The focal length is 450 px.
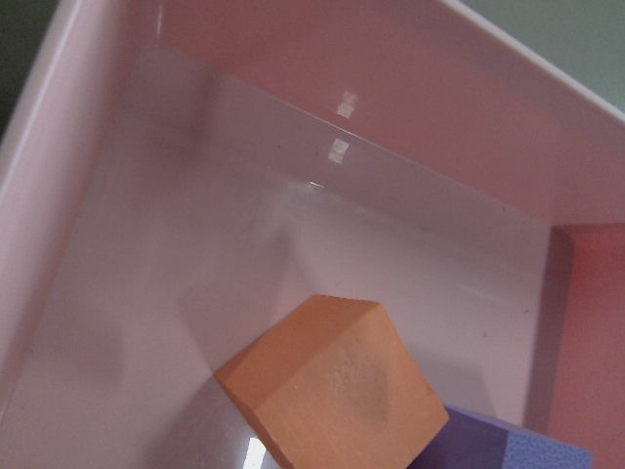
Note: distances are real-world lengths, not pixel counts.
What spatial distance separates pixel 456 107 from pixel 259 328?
5.37 inches

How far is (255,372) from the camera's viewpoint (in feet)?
0.597

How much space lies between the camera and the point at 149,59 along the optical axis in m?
0.205

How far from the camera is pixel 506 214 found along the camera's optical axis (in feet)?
0.954

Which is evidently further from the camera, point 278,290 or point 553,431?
point 553,431

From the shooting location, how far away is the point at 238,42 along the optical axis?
194mm

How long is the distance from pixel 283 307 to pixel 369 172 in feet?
0.287

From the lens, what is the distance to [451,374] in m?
0.264

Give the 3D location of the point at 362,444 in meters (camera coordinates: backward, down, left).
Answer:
(-0.170, 0.077, -0.019)

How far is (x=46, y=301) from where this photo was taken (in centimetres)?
18.1

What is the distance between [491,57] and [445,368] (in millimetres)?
172

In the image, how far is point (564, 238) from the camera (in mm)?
313

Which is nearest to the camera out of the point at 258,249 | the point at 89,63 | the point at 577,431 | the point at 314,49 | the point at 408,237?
the point at 89,63

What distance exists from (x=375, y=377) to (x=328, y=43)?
0.434ft

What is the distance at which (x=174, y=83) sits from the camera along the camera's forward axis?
0.209 m

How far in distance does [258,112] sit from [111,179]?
2.98 inches

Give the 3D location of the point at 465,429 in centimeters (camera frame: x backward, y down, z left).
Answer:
(-22.1, 9.3, -7.4)

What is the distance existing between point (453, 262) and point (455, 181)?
0.161ft

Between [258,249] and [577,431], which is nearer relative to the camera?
[258,249]

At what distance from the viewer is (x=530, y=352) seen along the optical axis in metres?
0.292

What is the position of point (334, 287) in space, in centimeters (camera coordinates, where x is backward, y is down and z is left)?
(-23.6, 2.6, -1.1)

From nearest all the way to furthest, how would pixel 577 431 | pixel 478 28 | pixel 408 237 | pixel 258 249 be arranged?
pixel 478 28
pixel 258 249
pixel 408 237
pixel 577 431

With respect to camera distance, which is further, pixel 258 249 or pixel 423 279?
pixel 423 279
